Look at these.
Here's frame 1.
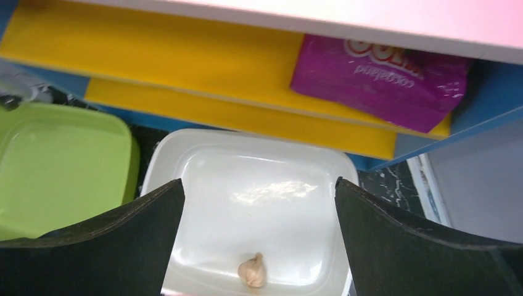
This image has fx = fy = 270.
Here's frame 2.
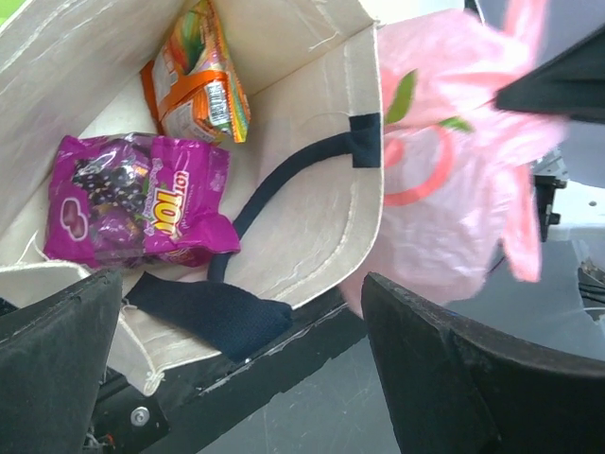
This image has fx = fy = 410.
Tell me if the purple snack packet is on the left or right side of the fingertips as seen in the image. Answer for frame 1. right
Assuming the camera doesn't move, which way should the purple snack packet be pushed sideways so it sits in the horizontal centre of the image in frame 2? right
